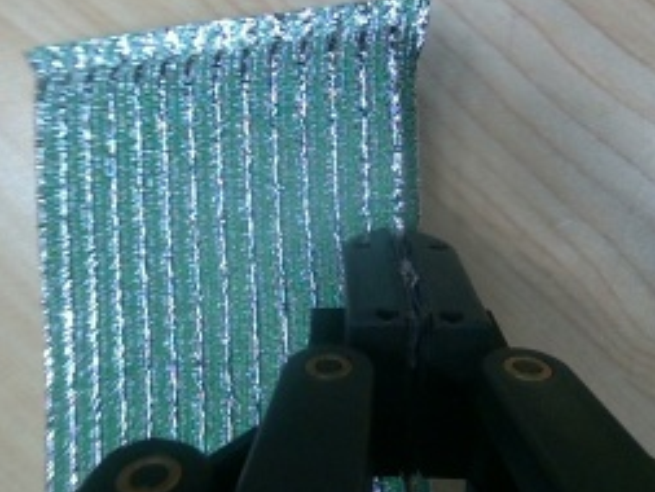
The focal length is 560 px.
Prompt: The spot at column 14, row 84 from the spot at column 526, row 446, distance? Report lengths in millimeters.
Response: Somewhere around 145 mm.

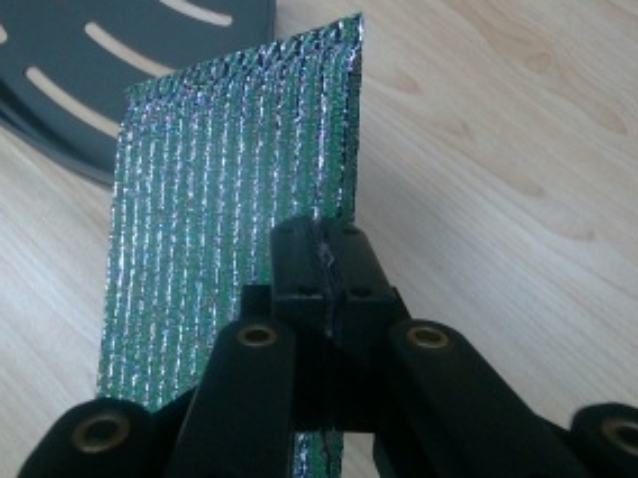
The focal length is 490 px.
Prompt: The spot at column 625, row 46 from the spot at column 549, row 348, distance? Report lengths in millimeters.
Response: Somewhere around 173 mm.

